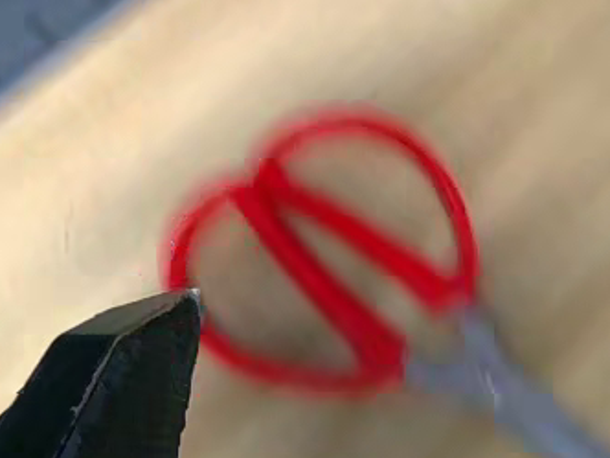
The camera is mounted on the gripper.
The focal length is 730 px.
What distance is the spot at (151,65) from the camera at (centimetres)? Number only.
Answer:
27.0
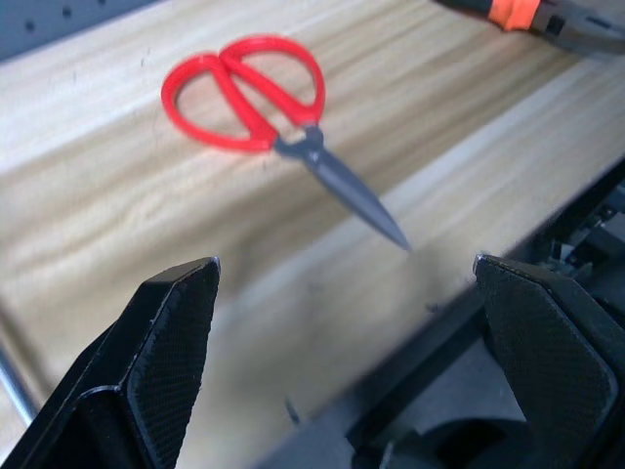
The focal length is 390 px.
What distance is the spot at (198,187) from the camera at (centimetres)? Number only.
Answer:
18.3
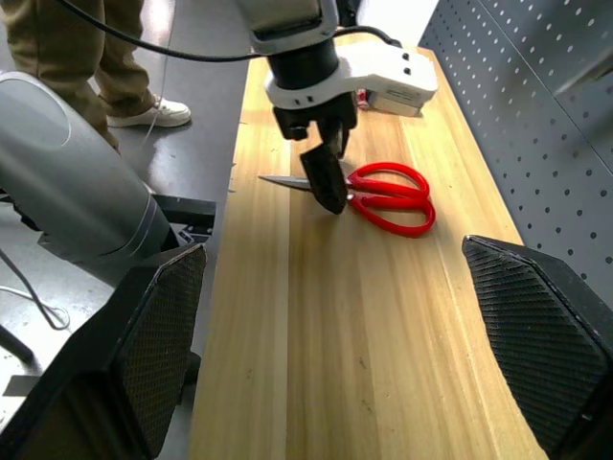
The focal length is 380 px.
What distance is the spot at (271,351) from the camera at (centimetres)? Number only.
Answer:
24.1
